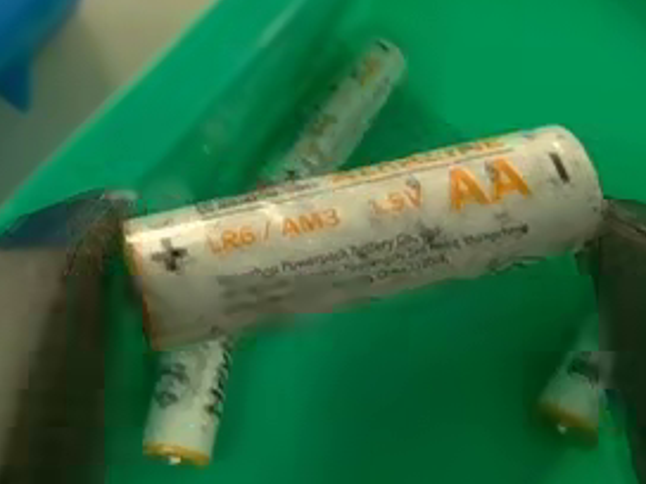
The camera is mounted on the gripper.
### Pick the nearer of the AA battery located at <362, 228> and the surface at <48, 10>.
The AA battery located at <362, 228> is closest.

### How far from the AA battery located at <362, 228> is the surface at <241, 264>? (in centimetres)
Best guess: 1.3 cm.

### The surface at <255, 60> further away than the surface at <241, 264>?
Yes.

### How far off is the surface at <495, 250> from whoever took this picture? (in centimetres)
Somewhere near 10.0 cm.

